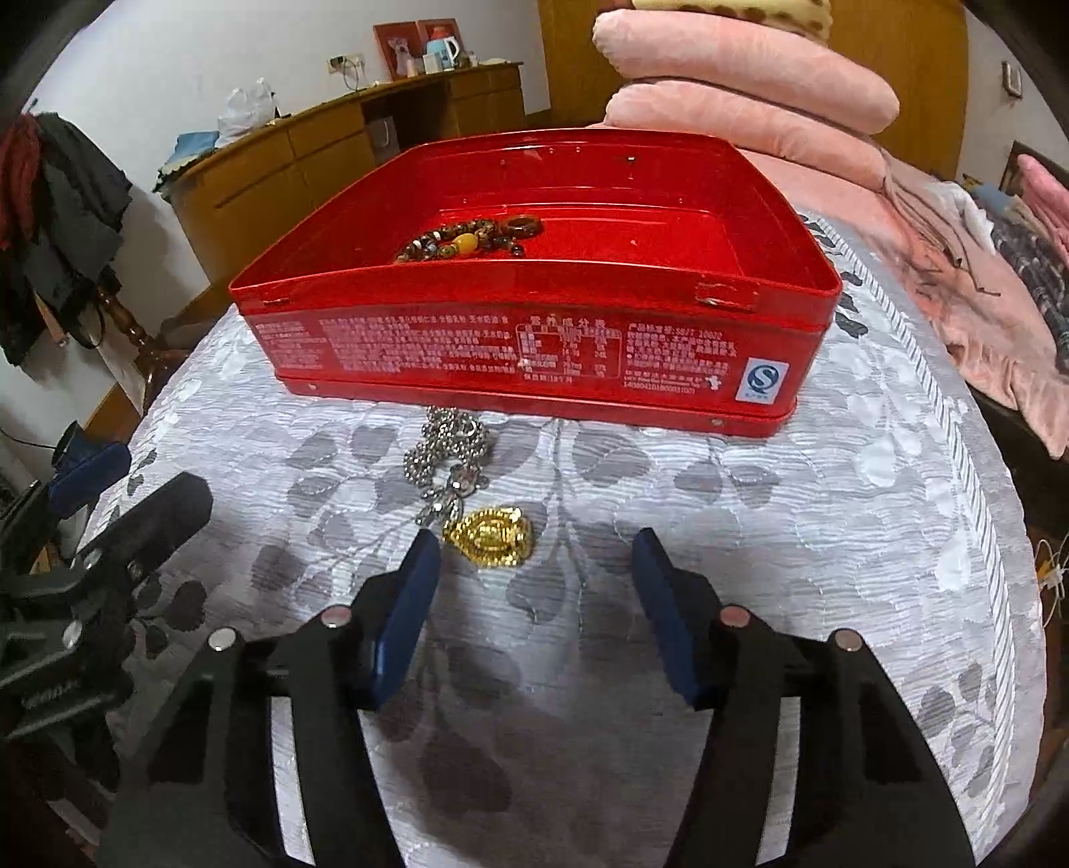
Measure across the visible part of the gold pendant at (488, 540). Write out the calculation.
Actual size ≈ 1.9 cm
Opposite edges: (488, 508), (488, 566)
Size in the image = 566 - 508 = 58 px
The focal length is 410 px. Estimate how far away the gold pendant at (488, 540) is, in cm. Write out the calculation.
Distance from the camera = focal length × actual size / size in the image = 410 × 1.9 / 58 = 13.4 cm
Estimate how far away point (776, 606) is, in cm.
10.4
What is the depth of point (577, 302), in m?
0.114
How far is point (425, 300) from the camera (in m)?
0.125
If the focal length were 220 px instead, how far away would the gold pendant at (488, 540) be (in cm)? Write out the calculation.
Distance from the camera = focal length × actual size / size in the image = 220 × 1.9 / 58 = 7.2 cm
